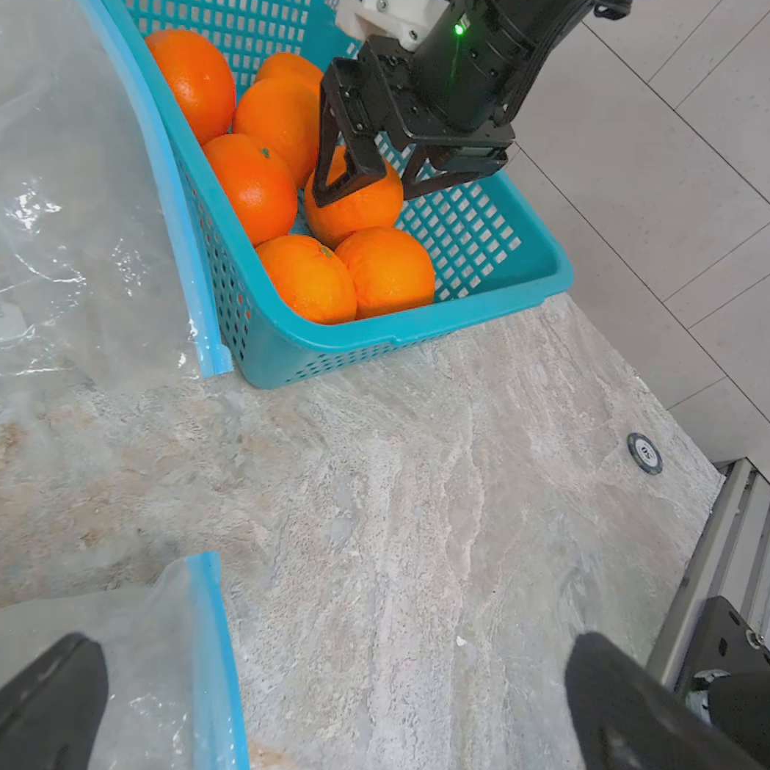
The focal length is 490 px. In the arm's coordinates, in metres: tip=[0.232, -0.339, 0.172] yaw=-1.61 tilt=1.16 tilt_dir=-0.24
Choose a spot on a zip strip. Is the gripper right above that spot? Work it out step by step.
Zip strip: at (219, 669)
Going straight down, the gripper lands at: (188, 707)
Error right in the picture ≈ 0.010 m
Error up in the picture ≈ 0.012 m
Picture right, in the arm's axes = (cos(yaw), sin(yaw)) = (cos(-1.61), sin(-1.61)) = (-0.039, -0.999)
Picture up, in the arm's axes = (-sin(yaw), cos(yaw)) = (0.999, -0.039)
Move = error right · picture right + error up · picture up = 0.010 · (-0.039, -0.999) + 0.012 · (0.999, -0.039) = (0.012, -0.010) m
Target = tip + move = (0.232, -0.339) + (0.012, -0.010) = (0.244, -0.349) m
Length of the move = √(0.012² + (-0.010)²) = 0.016 m
Lined up (within 0.02 m)? 0.016 < 0.02, so yes
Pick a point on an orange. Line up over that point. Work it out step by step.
Orange: at (356, 208)
Going straight down, the gripper lands at: (188, 707)
Error right in the picture ≈ 0.051 m
Error up in the picture ≈ 0.263 m
Picture right, in the arm's axes = (cos(yaw), sin(yaw)) = (cos(-1.61), sin(-1.61)) = (-0.039, -0.999)
Picture up, in the arm's axes = (-sin(yaw), cos(yaw)) = (0.999, -0.039)
Move = error right · picture right + error up · picture up = 0.051 · (-0.039, -0.999) + 0.263 · (0.999, -0.039) = (0.261, -0.061) m
Target = tip + move = (0.232, -0.339) + (0.261, -0.061) = (0.493, -0.400) m
Length of the move = √(0.261² + (-0.061)²) = 0.268 m
Lined up already (within 0.02 m)? 0.268 ≥ 0.02, so no
